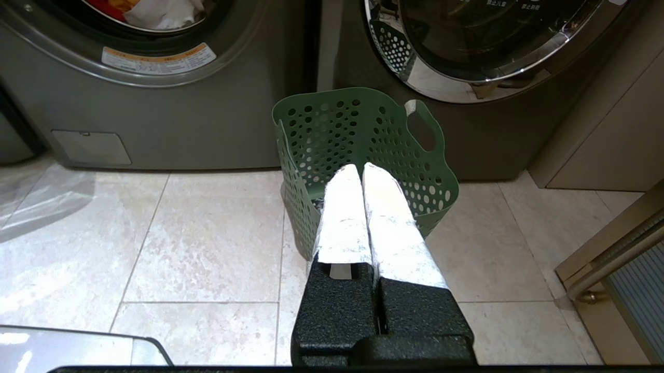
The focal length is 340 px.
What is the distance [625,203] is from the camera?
1055mm

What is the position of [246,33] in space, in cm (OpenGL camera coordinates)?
(-18.2, 32.2, -70.4)

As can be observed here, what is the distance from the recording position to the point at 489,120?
0.861m

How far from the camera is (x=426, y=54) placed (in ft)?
2.362

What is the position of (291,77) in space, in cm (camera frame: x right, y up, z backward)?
(-9.8, 25.8, -79.2)

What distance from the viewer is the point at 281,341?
0.682m

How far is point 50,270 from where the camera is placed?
74.3 cm

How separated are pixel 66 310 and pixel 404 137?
2.600 feet

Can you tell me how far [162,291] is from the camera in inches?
28.85

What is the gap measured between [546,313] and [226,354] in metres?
0.734

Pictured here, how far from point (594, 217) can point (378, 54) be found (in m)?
0.839

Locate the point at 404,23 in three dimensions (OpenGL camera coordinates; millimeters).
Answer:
(140, 324, -665)

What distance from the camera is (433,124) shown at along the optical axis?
0.645 metres

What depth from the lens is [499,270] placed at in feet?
2.836

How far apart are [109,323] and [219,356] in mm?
241

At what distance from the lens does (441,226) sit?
93.0 centimetres

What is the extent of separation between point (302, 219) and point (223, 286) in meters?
0.249

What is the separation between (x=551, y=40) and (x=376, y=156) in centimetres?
45.0
